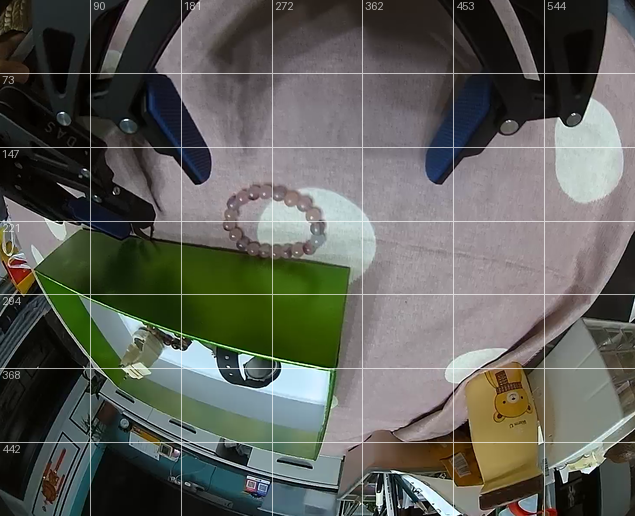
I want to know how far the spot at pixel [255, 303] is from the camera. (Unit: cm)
13.3cm.
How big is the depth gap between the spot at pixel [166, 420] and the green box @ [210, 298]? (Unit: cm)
131.8cm.
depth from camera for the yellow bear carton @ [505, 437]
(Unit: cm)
14.2cm.
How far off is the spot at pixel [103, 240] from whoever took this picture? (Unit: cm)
17.7cm.
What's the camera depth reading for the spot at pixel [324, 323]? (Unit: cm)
12.5cm.
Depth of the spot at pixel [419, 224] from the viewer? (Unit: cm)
13.9cm.
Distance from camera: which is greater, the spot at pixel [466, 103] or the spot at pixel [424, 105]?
The spot at pixel [424, 105].
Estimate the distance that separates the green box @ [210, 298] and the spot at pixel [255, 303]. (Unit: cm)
2.6cm.
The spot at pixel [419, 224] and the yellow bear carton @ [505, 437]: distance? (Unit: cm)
19.8cm.
